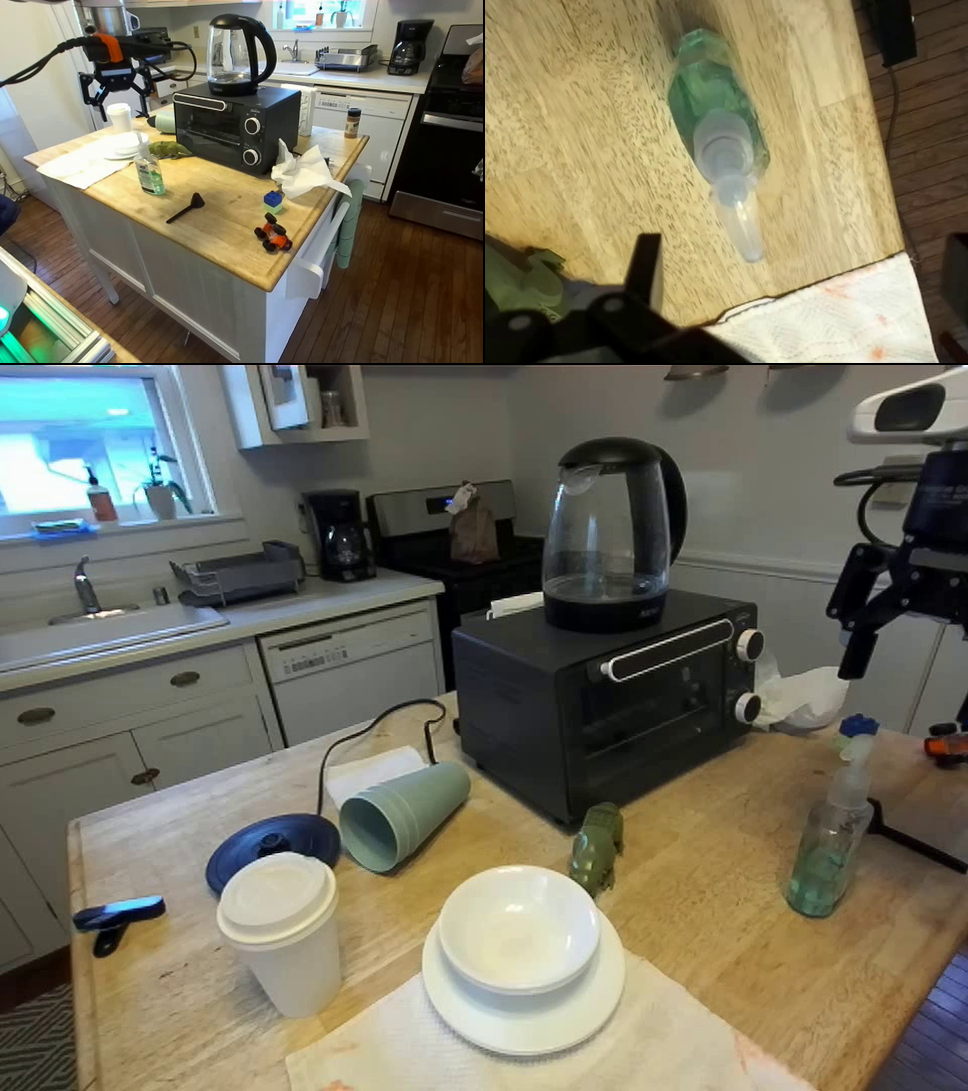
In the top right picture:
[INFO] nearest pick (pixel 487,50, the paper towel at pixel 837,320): pixel 487,50
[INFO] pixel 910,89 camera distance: 1297 millimetres
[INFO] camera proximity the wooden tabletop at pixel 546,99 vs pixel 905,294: the wooden tabletop at pixel 546,99
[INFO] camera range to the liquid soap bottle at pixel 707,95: 242 millimetres
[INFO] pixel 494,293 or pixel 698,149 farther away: pixel 494,293
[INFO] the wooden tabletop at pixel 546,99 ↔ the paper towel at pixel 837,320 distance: 287 millimetres
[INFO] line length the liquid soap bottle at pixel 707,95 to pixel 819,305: 250 millimetres
